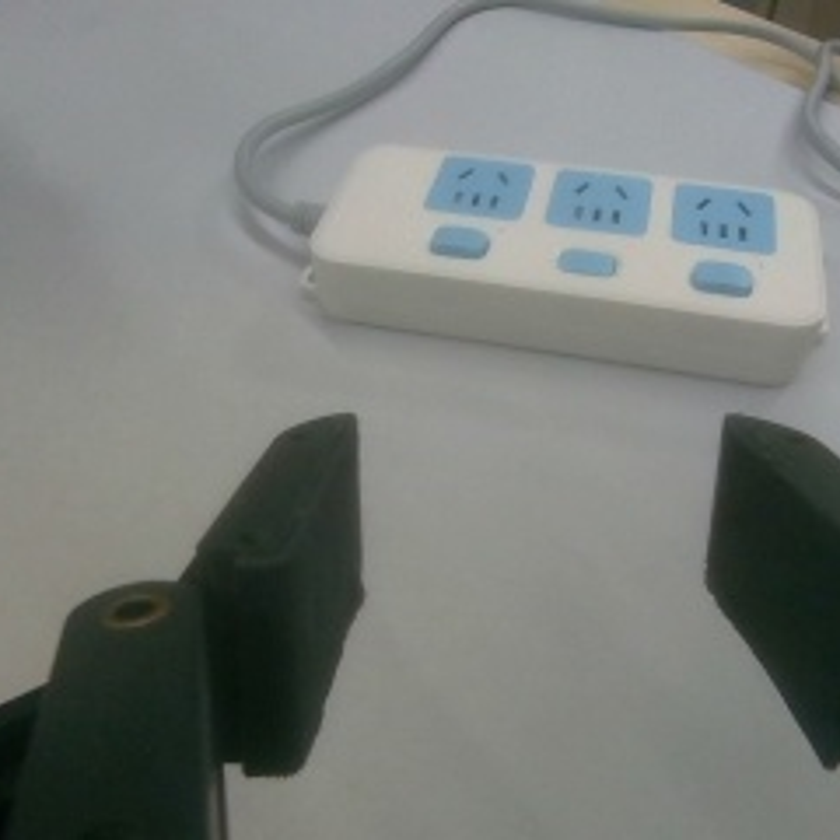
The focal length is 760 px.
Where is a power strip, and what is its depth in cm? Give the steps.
Location: (617, 267)
Edge pixels: (322, 220), (823, 295)
Apparent span = sqrt((823 - 322)^2 + (295 - 220)^2) = 507 px
True span ≈ 16.5 cm
Depth = focal length * true span / apparent span = 760 * 16.5 / 507 = 24.7 cm
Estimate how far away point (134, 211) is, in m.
0.312
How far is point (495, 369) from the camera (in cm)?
25.6
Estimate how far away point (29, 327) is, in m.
0.270
